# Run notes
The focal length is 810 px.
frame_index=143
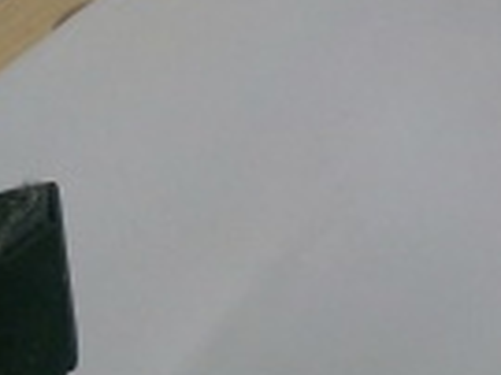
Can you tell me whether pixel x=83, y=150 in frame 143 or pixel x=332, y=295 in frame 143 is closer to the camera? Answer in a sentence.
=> That would be pixel x=332, y=295 in frame 143.
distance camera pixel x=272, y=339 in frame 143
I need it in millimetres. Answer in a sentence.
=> It's 293 millimetres away.
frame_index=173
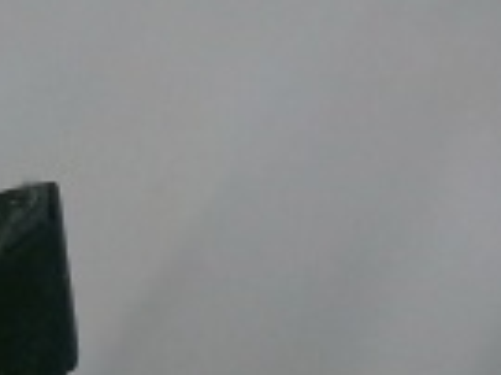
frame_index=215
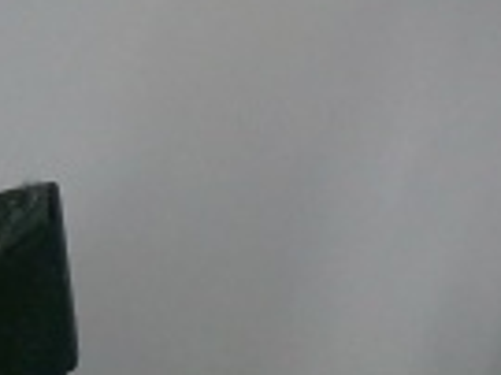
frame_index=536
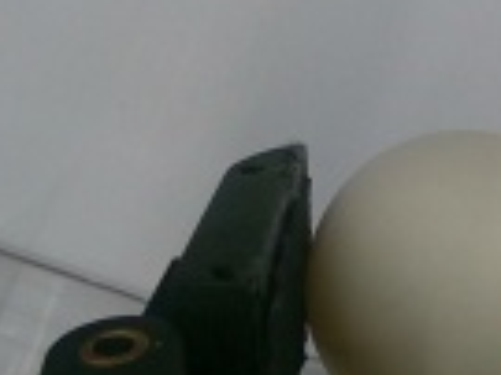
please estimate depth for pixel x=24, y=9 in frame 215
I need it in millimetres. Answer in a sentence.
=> I'd estimate 258 millimetres.
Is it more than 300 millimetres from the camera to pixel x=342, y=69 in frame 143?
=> Yes.
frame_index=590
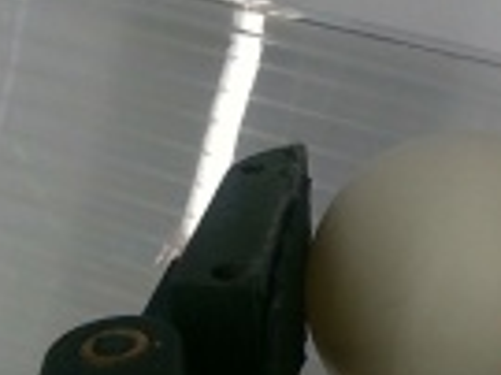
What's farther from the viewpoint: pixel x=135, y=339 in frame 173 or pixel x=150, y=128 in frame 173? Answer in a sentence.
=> The more distant is pixel x=150, y=128 in frame 173.
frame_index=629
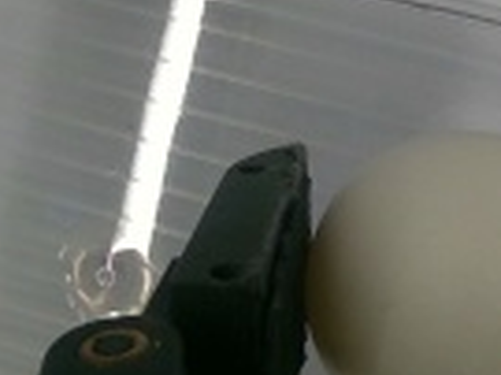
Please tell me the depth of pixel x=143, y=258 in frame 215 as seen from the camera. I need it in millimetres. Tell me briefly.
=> 207 millimetres or so.
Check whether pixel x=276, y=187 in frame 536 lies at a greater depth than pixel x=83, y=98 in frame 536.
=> No.
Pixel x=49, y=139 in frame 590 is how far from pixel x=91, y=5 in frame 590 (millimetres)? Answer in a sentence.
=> That's roughly 47 millimetres.
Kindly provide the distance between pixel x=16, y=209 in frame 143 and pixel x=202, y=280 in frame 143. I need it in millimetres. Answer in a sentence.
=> That's roughly 240 millimetres.
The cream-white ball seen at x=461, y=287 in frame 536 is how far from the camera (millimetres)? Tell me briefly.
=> About 73 millimetres from the camera.
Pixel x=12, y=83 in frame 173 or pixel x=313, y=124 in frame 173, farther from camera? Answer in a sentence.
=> I think pixel x=12, y=83 in frame 173.
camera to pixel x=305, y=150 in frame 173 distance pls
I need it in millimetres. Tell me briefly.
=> 283 millimetres or so.
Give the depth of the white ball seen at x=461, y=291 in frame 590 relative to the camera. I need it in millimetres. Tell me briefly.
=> Around 74 millimetres.
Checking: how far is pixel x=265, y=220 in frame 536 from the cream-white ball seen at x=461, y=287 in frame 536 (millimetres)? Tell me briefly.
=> approx 21 millimetres
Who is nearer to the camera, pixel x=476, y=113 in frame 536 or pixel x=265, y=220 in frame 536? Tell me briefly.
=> Pixel x=265, y=220 in frame 536, it seems.
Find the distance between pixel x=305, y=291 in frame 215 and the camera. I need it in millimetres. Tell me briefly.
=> Approximately 193 millimetres.
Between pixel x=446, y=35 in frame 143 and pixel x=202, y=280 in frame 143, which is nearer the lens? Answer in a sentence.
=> Pretty sure it's pixel x=202, y=280 in frame 143.
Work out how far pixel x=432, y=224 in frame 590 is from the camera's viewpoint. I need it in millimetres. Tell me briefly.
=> Around 77 millimetres.
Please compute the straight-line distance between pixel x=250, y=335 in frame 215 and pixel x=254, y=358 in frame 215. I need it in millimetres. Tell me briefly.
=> Approximately 5 millimetres.
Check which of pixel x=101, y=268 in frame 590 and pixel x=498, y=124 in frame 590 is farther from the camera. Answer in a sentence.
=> Pixel x=101, y=268 in frame 590 is farther.
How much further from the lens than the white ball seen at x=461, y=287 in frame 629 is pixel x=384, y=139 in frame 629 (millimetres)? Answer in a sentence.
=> Pixel x=384, y=139 in frame 629 is 123 millimetres farther back.
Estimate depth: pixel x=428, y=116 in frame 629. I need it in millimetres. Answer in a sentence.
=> It's 194 millimetres away.
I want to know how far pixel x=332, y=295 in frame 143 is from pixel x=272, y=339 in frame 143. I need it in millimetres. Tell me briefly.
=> Roughly 27 millimetres.
